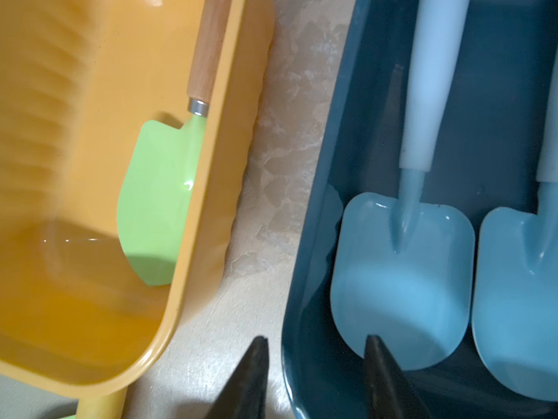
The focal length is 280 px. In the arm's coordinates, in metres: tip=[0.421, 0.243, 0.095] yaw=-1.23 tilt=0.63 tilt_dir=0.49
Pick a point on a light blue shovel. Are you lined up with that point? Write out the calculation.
Light blue shovel: pixel (555, 297)
Where the gripper would land if lowered vertically: (328, 320)
Error right in the image: about 0.112 m
Error up in the image: about 0.014 m
Image right, in the arm's axes = (cos(yaw), sin(yaw)) = (cos(-1.23), sin(-1.23)) = (0.334, -0.942)
Image up, in the arm's axes = (-sin(yaw), cos(yaw)) = (0.942, 0.334)
Move = error right * image right + error up * image up = 0.112 * (0.334, -0.942) + 0.014 * (0.942, 0.334) = (0.051, -0.101) m
Goal = tip + move = (0.421, 0.243) + (0.051, -0.101) = (0.472, 0.142) m
Length of the move = sqrt(0.051^2 + (-0.101)^2) = 0.113 m
Lined up (within 0.02 m)? 0.113 >= 0.02, so no
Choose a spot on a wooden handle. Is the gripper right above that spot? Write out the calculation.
Wooden handle: pixel (215, 27)
Where the gripper would land if lowered vertically: (328, 320)
Error right in the image: about -0.064 m
Error up in the image: about 0.153 m
Image right, in the arm's axes = (cos(yaw), sin(yaw)) = (cos(-1.23), sin(-1.23)) = (0.334, -0.942)
Image up, in the arm's axes = (-sin(yaw), cos(yaw)) = (0.942, 0.334)
Move = error right * image right + error up * image up = -0.064 * (0.334, -0.942) + 0.153 * (0.942, 0.334) = (0.123, 0.111) m
Goal = tip + move = (0.421, 0.243) + (0.123, 0.111) = (0.544, 0.354) m
Length of the move = sqrt(0.123^2 + 0.111^2) = 0.166 m
Lined up (within 0.02 m)? 0.166 >= 0.02, so no
